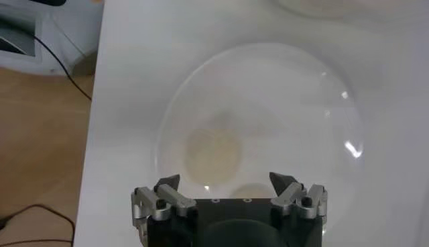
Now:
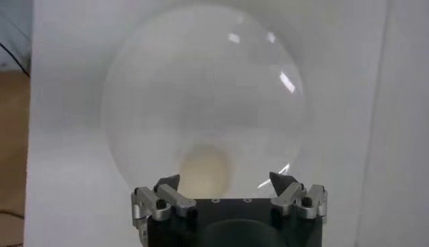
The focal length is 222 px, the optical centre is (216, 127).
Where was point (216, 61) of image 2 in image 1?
[267, 91]
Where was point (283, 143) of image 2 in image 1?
[331, 176]
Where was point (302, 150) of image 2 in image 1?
[349, 183]
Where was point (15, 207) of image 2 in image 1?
[54, 200]
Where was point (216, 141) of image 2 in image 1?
[262, 171]
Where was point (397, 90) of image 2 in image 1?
out of view
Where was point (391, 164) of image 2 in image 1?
out of view
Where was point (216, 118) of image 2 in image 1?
[263, 148]
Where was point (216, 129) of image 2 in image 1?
[263, 159]
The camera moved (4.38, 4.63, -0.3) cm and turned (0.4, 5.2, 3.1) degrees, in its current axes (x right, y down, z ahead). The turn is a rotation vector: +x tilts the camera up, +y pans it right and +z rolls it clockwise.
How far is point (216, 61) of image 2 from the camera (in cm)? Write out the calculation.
In image 1: (267, 91)
Lens distortion: small
With the camera's turn undone = (267, 91) rotated by (-0.4, -5.2, -3.1) degrees = (244, 91)
Parallax in y = 91 - 61 = 30 px
Pixels from centre = 91 - 127 = -36 px
Depth = (focal length * move down - pixels from centre * move ahead) / parallax = (222 * 4.63 - (-36) * (-0.3)) / 30 = (1027.86 - 10.8) / 30 = 1017.06 / 30 = 33.9 cm
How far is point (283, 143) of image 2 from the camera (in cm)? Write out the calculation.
In image 1: (331, 176)
Lens distortion: small
With the camera's turn undone = (331, 176) rotated by (-0.4, -5.2, -3.1) degrees = (309, 170)
Parallax in y = 170 - 143 = 27 px
Pixels from centre = 170 - 127 = 43 px
Depth = (focal length * move down - pixels from centre * move ahead) / parallax = (222 * 4.63 - 43 * (-0.3)) / 27 = (1027.86 - (-12.9)) / 27 = 1040.76 / 27 = 38.5 cm
